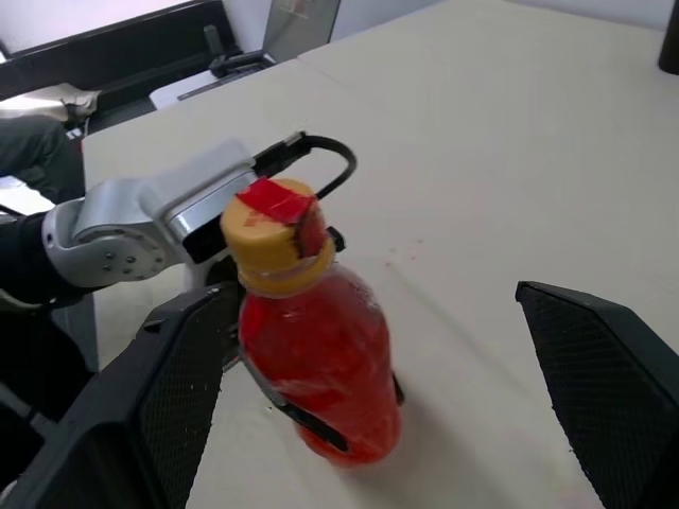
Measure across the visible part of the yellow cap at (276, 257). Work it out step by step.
Physical span ≈ 3.1 cm
Edge pixels: (223, 233), (319, 276)
Span in the image = √((319 − 223)² + (276 − 233)²) = 105 px
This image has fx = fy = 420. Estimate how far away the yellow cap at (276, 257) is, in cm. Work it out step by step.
Depth = focal length × physical span ÷ span in the image = 420 × 3.1 ÷ 105 = 12.4 cm
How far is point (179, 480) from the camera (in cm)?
7.0
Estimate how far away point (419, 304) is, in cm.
32.2
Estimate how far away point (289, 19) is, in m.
0.97
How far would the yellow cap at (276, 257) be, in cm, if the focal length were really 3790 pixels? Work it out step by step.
Depth = focal length × physical span ÷ span in the image = 3790 × 3.1 ÷ 105 = 111.9 cm
